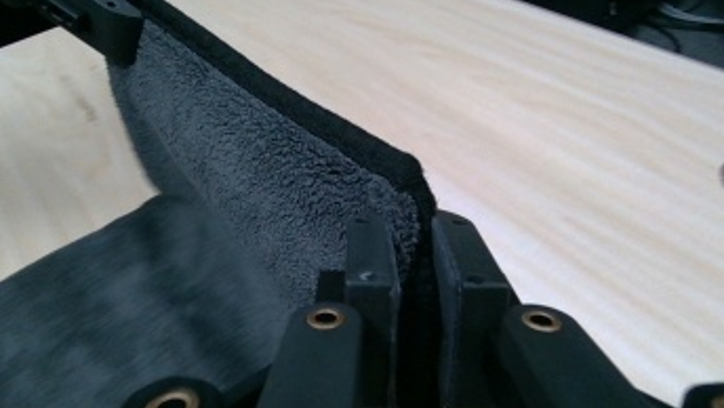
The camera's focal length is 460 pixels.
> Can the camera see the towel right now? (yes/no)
yes
